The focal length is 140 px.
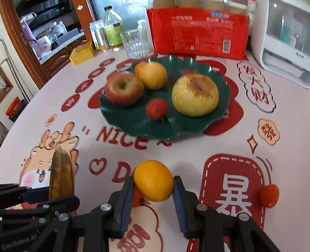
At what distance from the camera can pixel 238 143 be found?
0.19 metres

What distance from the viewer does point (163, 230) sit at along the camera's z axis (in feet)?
0.43

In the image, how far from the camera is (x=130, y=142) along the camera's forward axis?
0.706 ft

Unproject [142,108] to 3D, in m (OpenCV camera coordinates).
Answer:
(-0.022, -0.032, 0.251)

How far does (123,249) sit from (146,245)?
0.03m

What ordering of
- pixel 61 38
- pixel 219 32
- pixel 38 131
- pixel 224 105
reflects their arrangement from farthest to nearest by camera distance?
1. pixel 61 38
2. pixel 219 32
3. pixel 38 131
4. pixel 224 105

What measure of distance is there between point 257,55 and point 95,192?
530 mm

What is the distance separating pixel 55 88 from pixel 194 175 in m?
0.51

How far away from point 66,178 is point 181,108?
17.8 centimetres

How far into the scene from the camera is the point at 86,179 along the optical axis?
0.603 feet

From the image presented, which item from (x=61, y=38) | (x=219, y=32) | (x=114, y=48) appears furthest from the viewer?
(x=61, y=38)

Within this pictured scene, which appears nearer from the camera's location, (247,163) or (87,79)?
(247,163)

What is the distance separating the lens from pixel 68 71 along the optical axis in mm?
483

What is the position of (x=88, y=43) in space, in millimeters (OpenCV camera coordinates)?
(-313, -407, 556)

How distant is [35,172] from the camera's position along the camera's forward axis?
0.20m

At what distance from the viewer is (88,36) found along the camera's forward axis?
561 mm

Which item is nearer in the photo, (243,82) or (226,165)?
(226,165)

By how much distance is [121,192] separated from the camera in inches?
3.56

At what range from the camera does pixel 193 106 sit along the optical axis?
19.1 cm

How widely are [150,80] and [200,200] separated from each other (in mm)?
208

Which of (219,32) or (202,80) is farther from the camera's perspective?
(219,32)

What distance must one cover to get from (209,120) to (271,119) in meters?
0.14

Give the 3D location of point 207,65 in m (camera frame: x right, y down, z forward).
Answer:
(0.117, -0.137, 0.285)
